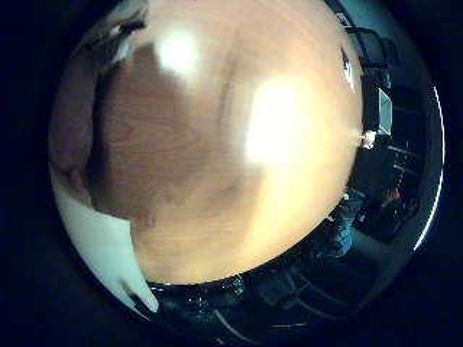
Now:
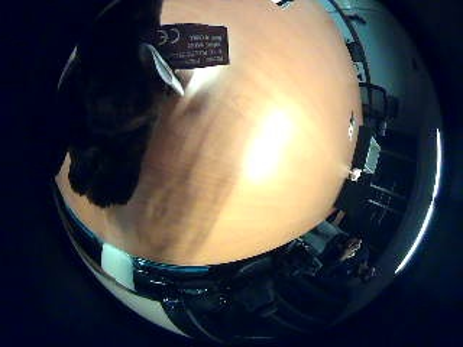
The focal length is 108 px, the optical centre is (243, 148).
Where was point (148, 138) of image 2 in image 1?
moved
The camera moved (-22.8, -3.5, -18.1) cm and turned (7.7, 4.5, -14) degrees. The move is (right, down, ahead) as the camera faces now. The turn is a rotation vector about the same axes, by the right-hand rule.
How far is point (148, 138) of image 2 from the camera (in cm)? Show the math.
In image 1: it moved, so can't triangulate
Depth by eye ≈ 8.7 cm
